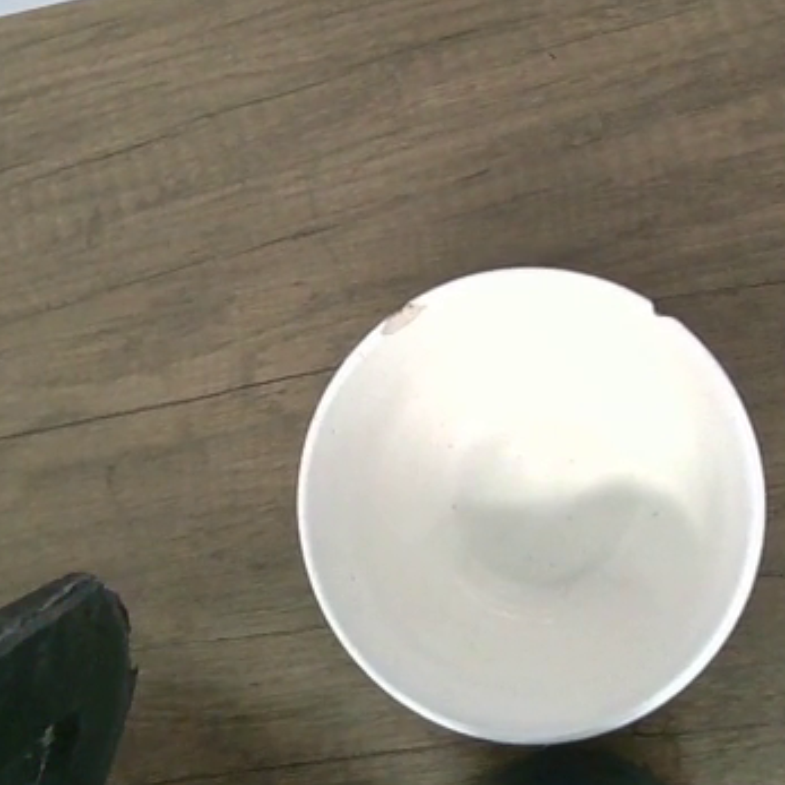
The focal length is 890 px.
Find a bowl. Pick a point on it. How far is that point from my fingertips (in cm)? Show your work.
Where the fingertips would meet: pixel (539, 630), depth: about 9.5 cm
Bowl: pixel (532, 487), depth: about 27.4 cm
Ahead = object depth - fingertip depth = 27.4 - 9.5 = 17.9 cm
Right of the fingertips: about 0.1 cm
Down from the fingertips: about 2.0 cm
Straight-line distance = sqrt(ahead^2 + right^2 + down^2) = sqrt(17.9^2 + 0.1^2 + 2.0^2) = 18.0 cm
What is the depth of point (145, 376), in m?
0.31
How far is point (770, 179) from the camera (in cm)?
30.1
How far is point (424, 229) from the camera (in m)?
0.31
